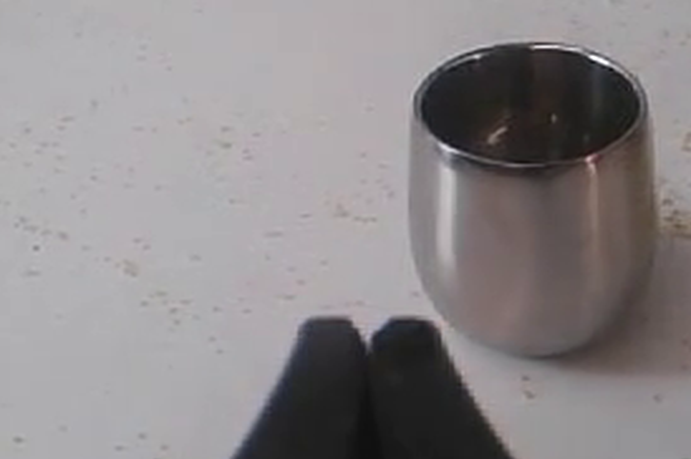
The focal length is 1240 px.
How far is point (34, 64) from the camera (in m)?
0.555
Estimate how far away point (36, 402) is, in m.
0.369
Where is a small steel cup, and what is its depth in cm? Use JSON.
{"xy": [530, 190], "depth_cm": 33.3}
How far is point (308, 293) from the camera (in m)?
0.401
